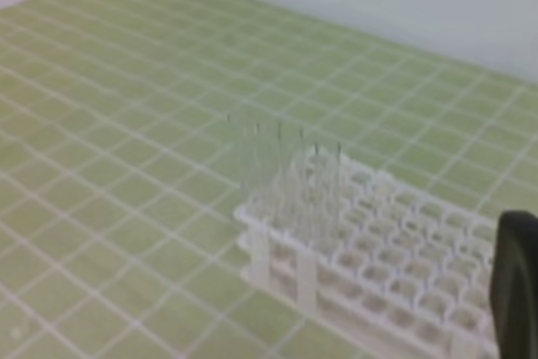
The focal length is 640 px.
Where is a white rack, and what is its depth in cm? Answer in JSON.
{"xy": [399, 280], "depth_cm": 40.6}
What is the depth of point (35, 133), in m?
0.669
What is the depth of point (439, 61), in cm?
78.2
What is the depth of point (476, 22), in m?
0.750
